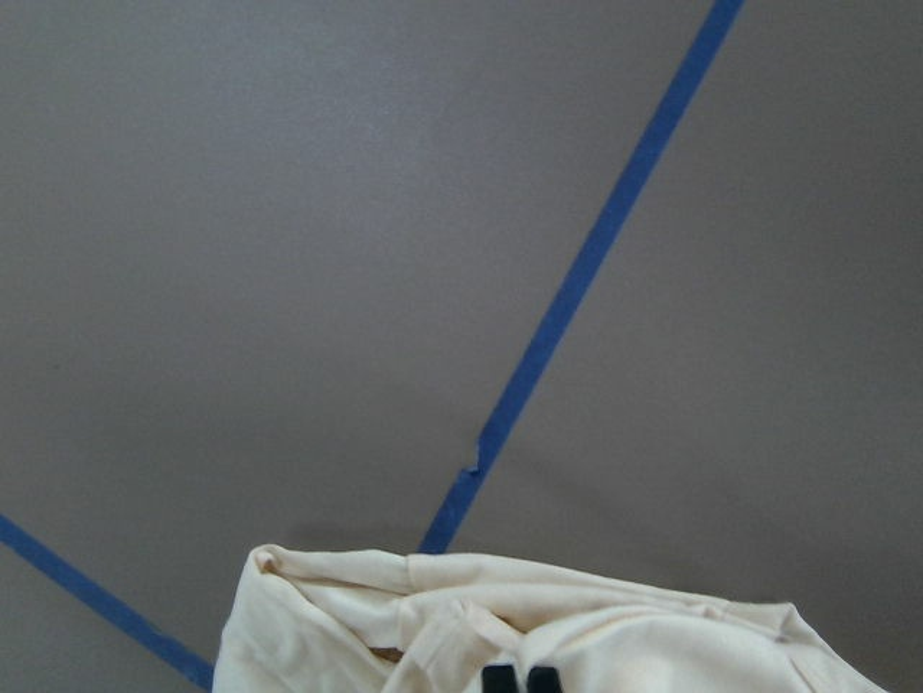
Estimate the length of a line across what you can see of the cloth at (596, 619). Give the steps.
True size ~ 21.0 cm
Endpoints: (230, 619), (801, 619)
Apparent size = 801 - 230 = 571 px
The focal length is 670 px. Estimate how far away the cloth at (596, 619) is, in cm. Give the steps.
Distance from the camera = focal length * true size / apparent size = 670 * 21.0 / 571 = 24.6 cm
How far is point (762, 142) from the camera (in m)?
0.254
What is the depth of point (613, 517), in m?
0.251
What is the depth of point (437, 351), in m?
0.269
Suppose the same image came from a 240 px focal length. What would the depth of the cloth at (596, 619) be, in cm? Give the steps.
Distance from the camera = focal length * true size / apparent size = 240 * 21.0 / 571 = 8.8 cm
